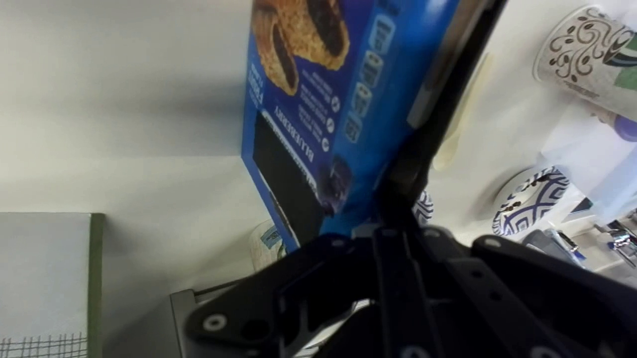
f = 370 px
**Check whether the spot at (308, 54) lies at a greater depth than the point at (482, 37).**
Yep.

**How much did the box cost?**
The photo doesn't show what the box cost, so I can't tell.

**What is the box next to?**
The black gripper

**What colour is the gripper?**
The gripper is black.

